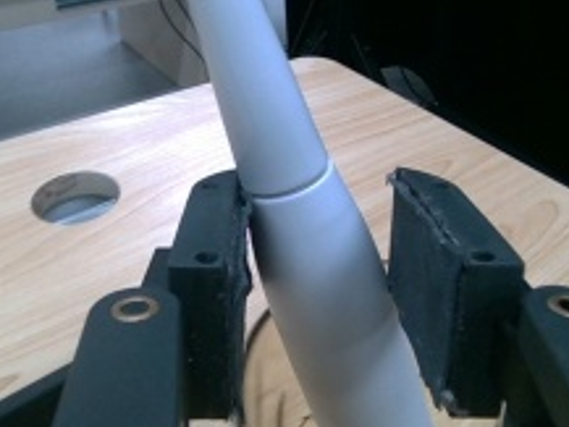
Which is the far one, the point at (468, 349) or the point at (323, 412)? the point at (323, 412)
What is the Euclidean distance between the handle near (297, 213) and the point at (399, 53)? about 56.9 inches
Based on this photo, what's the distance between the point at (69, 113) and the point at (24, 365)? about 56.4 inches
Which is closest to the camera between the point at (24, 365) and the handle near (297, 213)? the handle near (297, 213)
